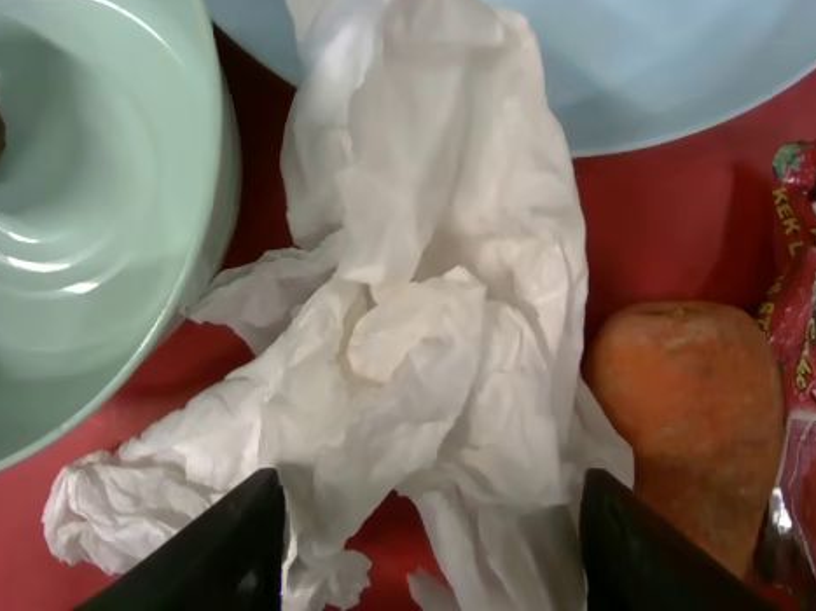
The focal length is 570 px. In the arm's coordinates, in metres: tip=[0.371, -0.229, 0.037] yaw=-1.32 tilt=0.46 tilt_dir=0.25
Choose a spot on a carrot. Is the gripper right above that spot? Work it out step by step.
Carrot: pixel (684, 381)
Spot straight below the gripper: (431, 498)
Gap right in the picture ≈ 0.045 m
Gap up in the picture ≈ 0.019 m
Picture right, in the arm's axes = (cos(yaw), sin(yaw)) = (cos(-1.32), sin(-1.32)) = (0.248, -0.969)
Picture up, in the arm's axes = (-sin(yaw), cos(yaw)) = (0.969, 0.248)
Move = gap right × picture right + gap up × picture up = 0.045 × (0.248, -0.969) + 0.019 × (0.969, 0.248) = (0.030, -0.039) m
Target = tip + move = (0.371, -0.229) + (0.030, -0.039) = (0.401, -0.268) m
Length of the move = √(0.030² + (-0.039)²) = 0.049 m
Lined up (within 0.02 m)? 0.049 ≥ 0.02, so no
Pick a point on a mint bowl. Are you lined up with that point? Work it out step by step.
Mint bowl: pixel (39, 287)
Spot straight below the gripper: (431, 498)
Gap right in the picture ≈ -0.092 m
Gap up in the picture ≈ 0.036 m
Picture right, in the arm's axes = (cos(yaw), sin(yaw)) = (cos(-1.32), sin(-1.32)) = (0.248, -0.969)
Picture up, in the arm's axes = (-sin(yaw), cos(yaw)) = (0.969, 0.248)
Move = gap right × picture right + gap up × picture up = -0.092 × (0.248, -0.969) + 0.036 × (0.969, 0.248) = (0.012, 0.098) m
Target = tip + move = (0.371, -0.229) + (0.012, 0.098) = (0.383, -0.131) m
Length of the move = √(0.012² + 0.098²) = 0.099 m
Lined up (within 0.02 m)? 0.099 ≥ 0.02, so no
